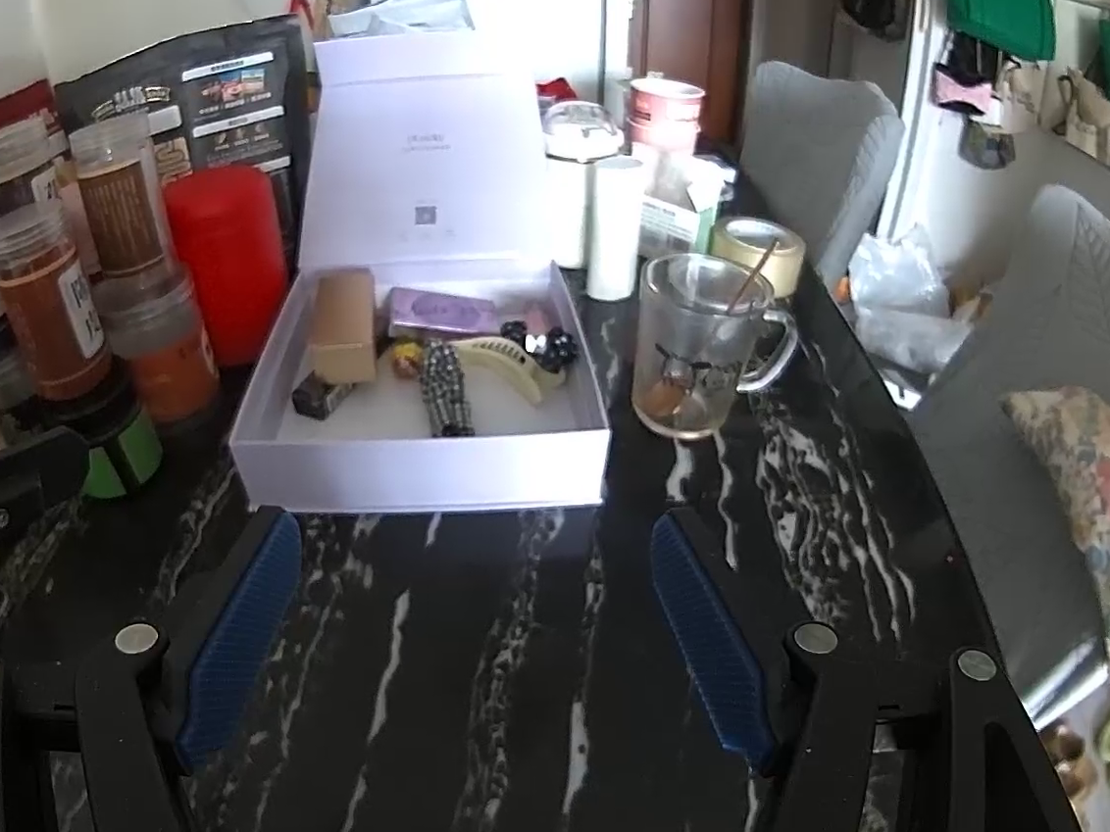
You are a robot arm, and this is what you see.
> Looking through the camera, which side of the checked scrunchie does the red canister sit on, right or left?
[A] right
[B] left
B
> If the red canister and the checked scrunchie were packed in a box in reverse order from how the photo shows them, which side would the checked scrunchie be on, left or right?
[A] right
[B] left
B
